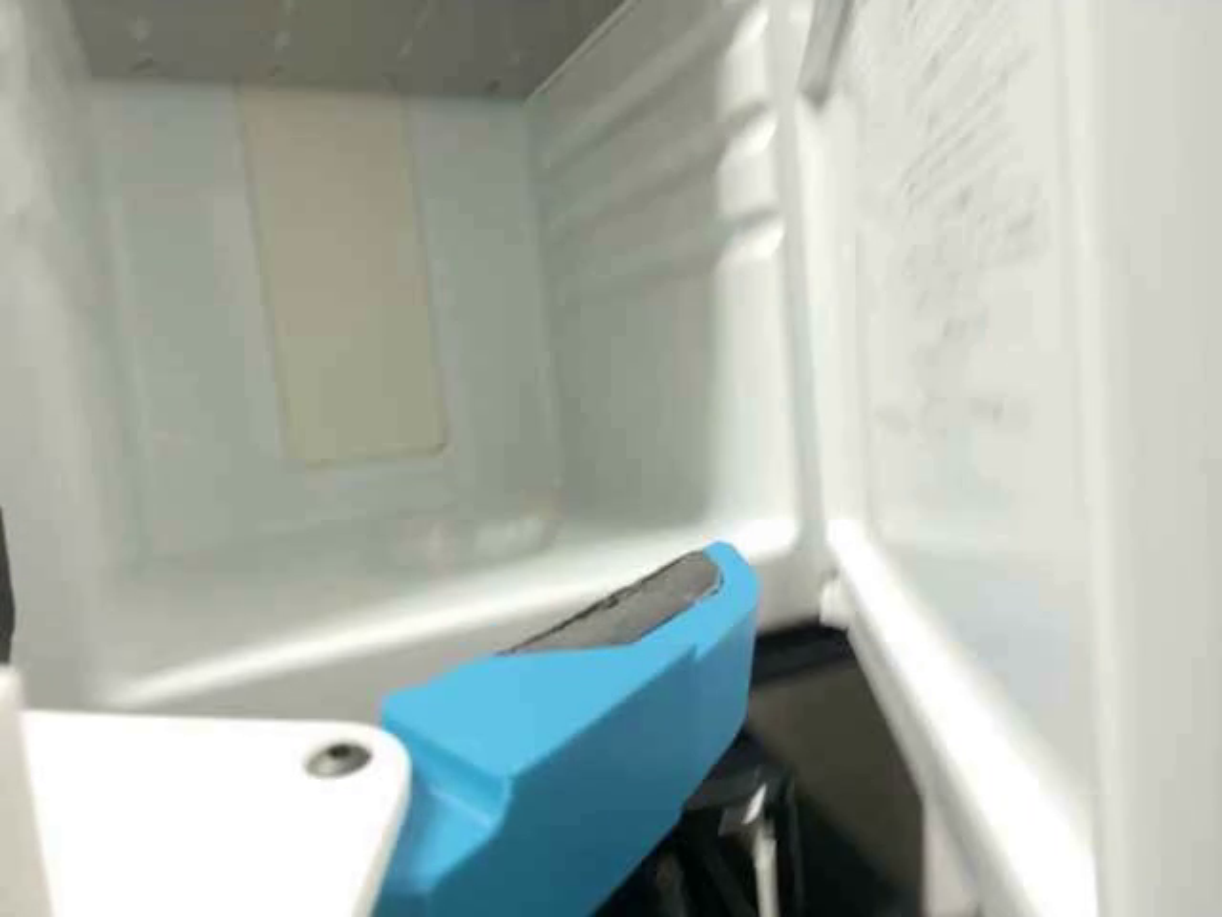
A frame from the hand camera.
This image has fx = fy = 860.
1. What's the real length of the beige panel at 346,287, longest dimension? Roughly is fine. Use a full sentence.
Tip to tip, the beige panel at 346,287 measures about 0.22 m.
2. Set the gripper width for the beige panel at 346,287: how wide is it? Roughly is fine. Use a full sentence.
Side to side, the width of the beige panel at 346,287 is about 0.10 m.
3. How far is the beige panel at 346,287 from where the picture was taken? Roughly is fine. Use a full sentence.
The image puts the beige panel at 346,287 at a depth of 0.54 m.
